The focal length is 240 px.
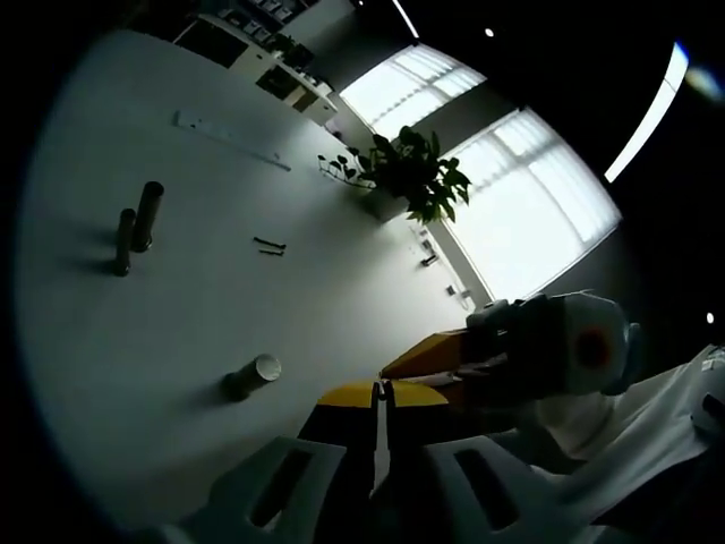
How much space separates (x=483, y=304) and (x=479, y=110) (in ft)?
7.46

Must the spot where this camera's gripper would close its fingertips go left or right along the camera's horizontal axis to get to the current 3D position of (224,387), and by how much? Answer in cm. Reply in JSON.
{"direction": "left", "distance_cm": 13.1}

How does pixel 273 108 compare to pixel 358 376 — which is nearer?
pixel 358 376

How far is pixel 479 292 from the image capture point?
221.9cm

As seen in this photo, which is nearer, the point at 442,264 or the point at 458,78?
the point at 442,264

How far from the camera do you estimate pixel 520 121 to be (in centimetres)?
200.3

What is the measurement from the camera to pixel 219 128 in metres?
0.32

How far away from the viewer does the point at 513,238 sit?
6.899 feet

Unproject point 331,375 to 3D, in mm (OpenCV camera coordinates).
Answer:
(-56, 118, 264)

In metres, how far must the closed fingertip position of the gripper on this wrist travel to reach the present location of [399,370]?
0.01

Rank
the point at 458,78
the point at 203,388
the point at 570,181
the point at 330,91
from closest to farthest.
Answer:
the point at 203,388 → the point at 570,181 → the point at 458,78 → the point at 330,91

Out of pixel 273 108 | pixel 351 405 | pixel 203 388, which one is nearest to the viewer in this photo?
pixel 351 405

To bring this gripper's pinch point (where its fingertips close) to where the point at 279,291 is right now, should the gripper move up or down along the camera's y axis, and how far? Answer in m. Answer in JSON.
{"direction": "up", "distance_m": 0.040}

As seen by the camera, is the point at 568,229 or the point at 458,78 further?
the point at 458,78

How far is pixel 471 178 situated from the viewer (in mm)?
2297

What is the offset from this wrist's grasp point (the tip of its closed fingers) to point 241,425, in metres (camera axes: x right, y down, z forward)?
(-0.115, 0.063, 0.028)

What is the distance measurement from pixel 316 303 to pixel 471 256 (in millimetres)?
2249

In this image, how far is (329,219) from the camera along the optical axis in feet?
1.64

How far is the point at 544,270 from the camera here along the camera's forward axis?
194.9 centimetres

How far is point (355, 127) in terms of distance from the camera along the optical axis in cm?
306.2

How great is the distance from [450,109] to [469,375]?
3.18 meters

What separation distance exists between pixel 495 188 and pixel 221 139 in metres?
2.50

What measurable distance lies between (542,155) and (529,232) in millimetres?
933

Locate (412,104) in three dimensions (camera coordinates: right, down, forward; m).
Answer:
(0.482, -2.388, 2.689)

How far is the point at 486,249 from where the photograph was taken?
223.5 centimetres

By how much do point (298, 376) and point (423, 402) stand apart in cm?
17.9

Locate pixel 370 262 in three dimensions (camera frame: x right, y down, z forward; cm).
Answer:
(-1.7, -3.2, 55.6)
